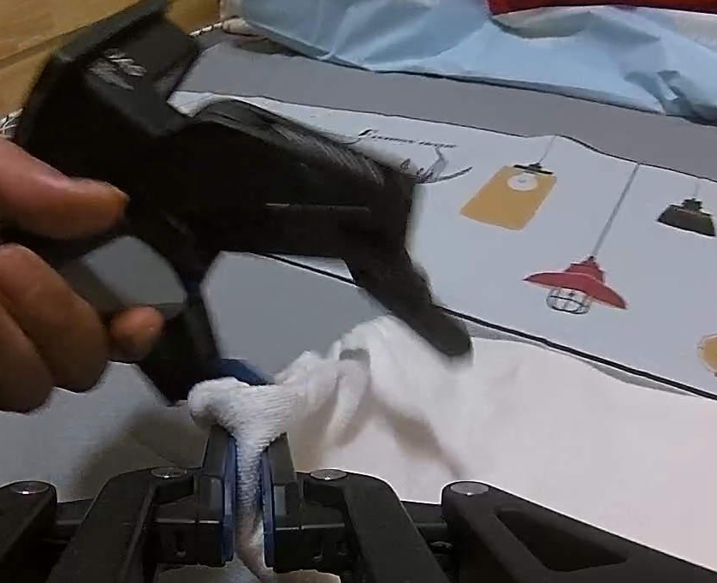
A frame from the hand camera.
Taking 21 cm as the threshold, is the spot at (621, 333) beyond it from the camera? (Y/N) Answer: Y.
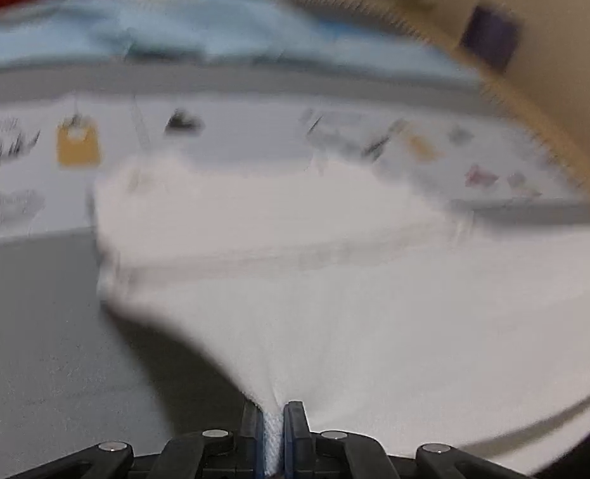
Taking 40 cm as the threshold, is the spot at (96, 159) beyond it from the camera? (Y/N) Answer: Y.
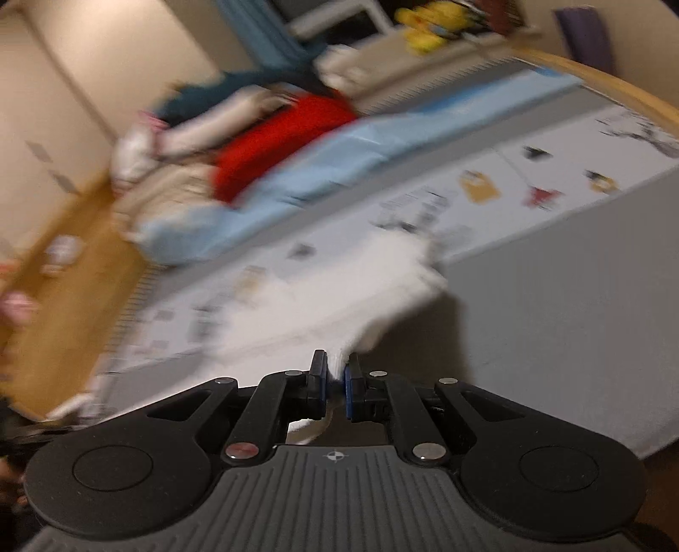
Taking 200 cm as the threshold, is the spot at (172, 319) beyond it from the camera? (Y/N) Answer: N.
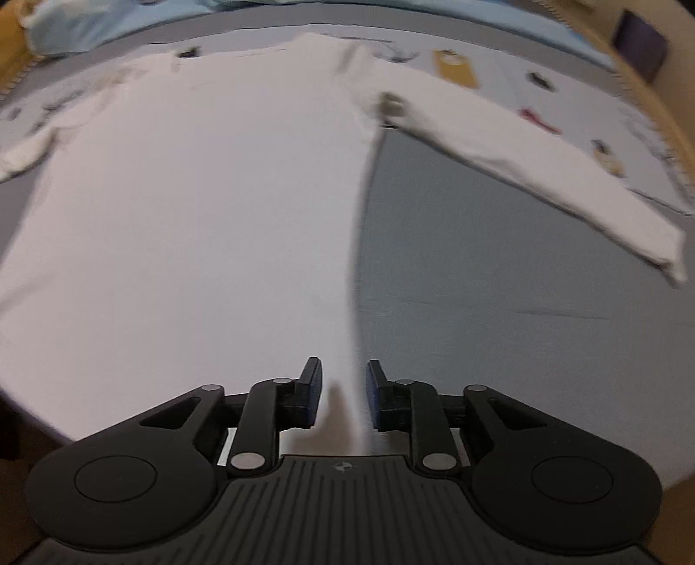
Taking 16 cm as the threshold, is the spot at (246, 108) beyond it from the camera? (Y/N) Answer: Y.
